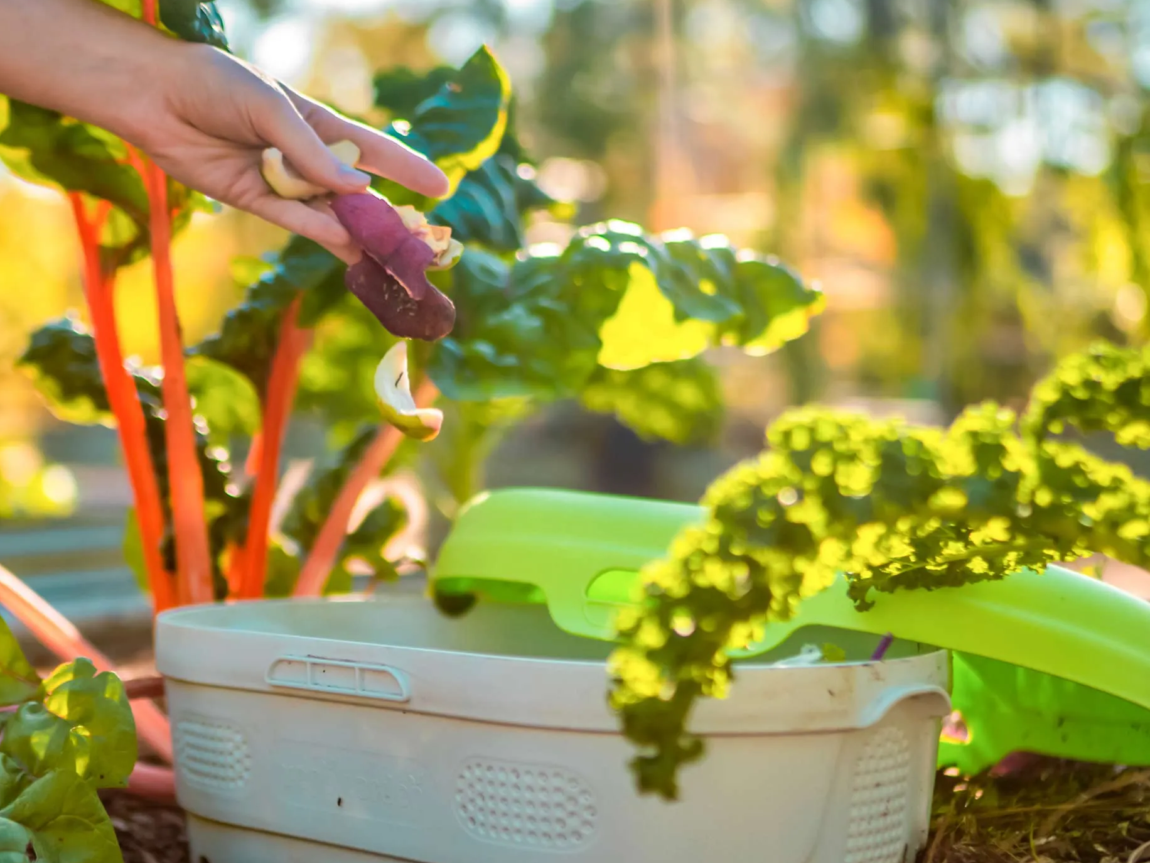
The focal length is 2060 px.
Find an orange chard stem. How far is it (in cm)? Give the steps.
Pixel: (124, 403)
Edge pixels: (75, 192), (166, 607)
Apparent span = sqrt((166 - 75)**2 + (607 - 192)**2) = 425 px
Actual span ~ 28.4 cm
Depth = focal length * actual span / apparent span = 2060 * 28.4 / 425 = 137.7 cm
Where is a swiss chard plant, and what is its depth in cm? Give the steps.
Pixel: (482, 358)
Edge pixels: (68, 418), (780, 264)
Apparent span = sqrt((780 - 68)**2 + (418 - 264)**2) = 728 px
Actual span ~ 49.1 cm
Depth = focal length * actual span / apparent span = 2060 * 49.1 / 728 = 138.9 cm
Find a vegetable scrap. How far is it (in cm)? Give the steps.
Pixel: (403, 397)
Edge pixels: (382, 356), (424, 439)
Apparent span = sqrt((424 - 382)**2 + (439 - 356)**2) = 93 px
Actual span ~ 4.9 cm
Depth = focal length * actual span / apparent span = 2060 * 4.9 / 93 = 108.5 cm
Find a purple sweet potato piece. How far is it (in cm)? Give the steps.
Pixel: (399, 304)
Edge pixels: (345, 271), (450, 330)
Apparent span = sqrt((450 - 345)**2 + (330 - 271)**2) = 120 px
Actual span ~ 6.4 cm
Depth = focal length * actual span / apparent span = 2060 * 6.4 / 120 = 109.9 cm
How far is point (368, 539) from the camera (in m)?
1.553
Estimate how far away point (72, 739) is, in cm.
112.3
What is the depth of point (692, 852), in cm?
102.5
